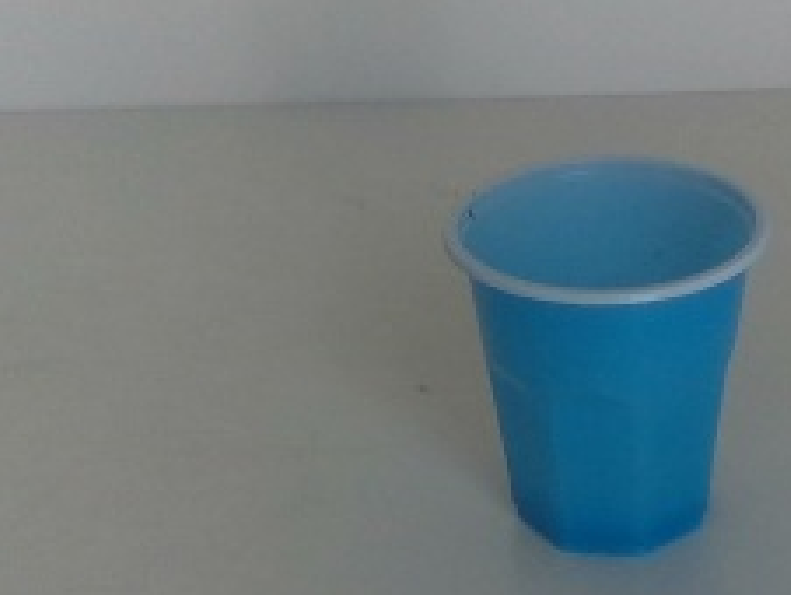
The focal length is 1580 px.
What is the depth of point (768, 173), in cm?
56.2
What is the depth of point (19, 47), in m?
0.605
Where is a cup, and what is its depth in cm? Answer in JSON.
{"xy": [607, 365], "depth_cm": 33.9}
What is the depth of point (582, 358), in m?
0.339
